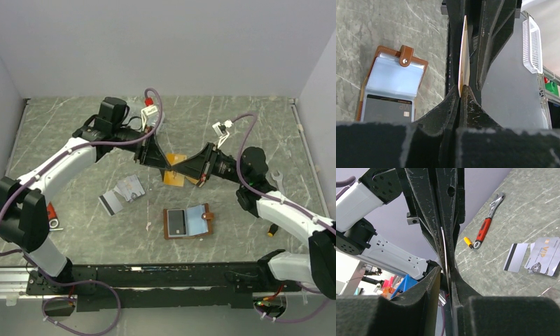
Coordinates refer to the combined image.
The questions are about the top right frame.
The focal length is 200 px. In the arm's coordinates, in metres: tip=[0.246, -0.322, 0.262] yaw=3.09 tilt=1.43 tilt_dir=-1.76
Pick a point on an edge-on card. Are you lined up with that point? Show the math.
Edge-on card: at (463, 58)
Where the gripper would land if lowered vertically: (353, 130)
Error right in the image ≈ -0.014 m (as if seen from straight overhead; perspective puts the point's pixel right of the landing spot)
Error up in the image ≈ 0.015 m
Image right, in the arm's axes = (cos(yaw), sin(yaw)) = (cos(3.09), sin(3.09)) = (-0.999, 0.052)
Image up, in the arm's axes = (-sin(yaw), cos(yaw)) = (-0.052, -0.999)
Move = error right × image right + error up × image up = -0.014 × (-0.999, 0.052) + 0.015 × (-0.052, -0.999) = (0.013, -0.016) m
Goal = tip + move = (0.246, -0.322) + (0.013, -0.016) = (0.259, -0.338) m
Length of the move = √(0.013² + (-0.016)²) = 0.021 m
Lined up (within 0.02 m)? 0.021 ≥ 0.02, so no
